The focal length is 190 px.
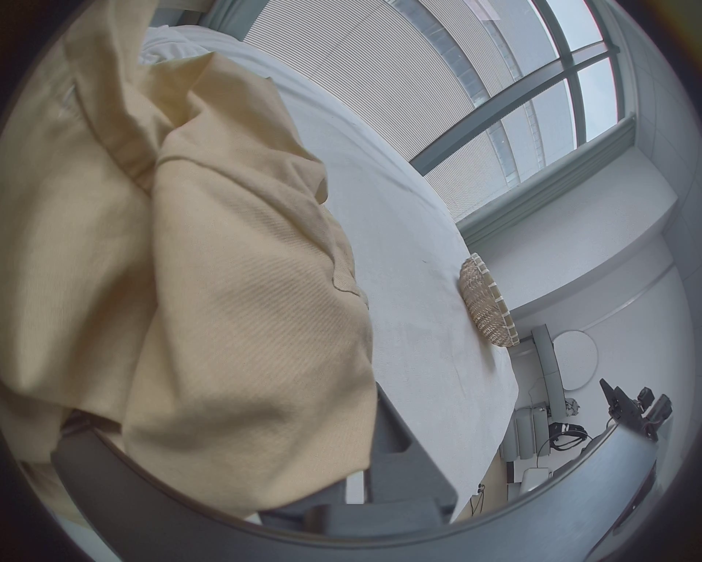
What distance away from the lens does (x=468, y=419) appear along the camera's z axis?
0.236m

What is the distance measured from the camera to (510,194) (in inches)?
48.29

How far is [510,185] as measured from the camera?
123.7cm

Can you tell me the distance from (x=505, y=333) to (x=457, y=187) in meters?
1.400

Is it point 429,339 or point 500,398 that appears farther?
point 500,398

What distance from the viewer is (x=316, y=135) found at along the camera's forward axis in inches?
11.73

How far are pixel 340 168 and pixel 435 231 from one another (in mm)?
392

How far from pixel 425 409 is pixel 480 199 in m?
1.839

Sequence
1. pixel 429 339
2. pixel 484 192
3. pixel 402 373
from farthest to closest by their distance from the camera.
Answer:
pixel 484 192 > pixel 429 339 > pixel 402 373

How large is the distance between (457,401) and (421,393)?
0.103m

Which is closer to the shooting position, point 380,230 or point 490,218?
point 380,230

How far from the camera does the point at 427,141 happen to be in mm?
1095

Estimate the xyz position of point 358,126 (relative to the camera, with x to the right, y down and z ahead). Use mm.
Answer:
(29, -577, 586)

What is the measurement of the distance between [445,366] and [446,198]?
155.8 cm

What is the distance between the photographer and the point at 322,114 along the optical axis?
15.17 inches

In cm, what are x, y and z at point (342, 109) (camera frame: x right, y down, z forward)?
(-3.2, -67.0, 58.5)

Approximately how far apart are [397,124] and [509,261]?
1.564m

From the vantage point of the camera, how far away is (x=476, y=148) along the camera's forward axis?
101.5cm

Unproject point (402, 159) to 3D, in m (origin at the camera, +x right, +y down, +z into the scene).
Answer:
(0.287, -0.675, 0.921)

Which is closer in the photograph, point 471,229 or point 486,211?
point 486,211

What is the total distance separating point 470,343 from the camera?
0.350 meters

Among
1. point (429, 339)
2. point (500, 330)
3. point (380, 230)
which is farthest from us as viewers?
point (500, 330)

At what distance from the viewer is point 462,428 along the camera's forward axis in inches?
8.48
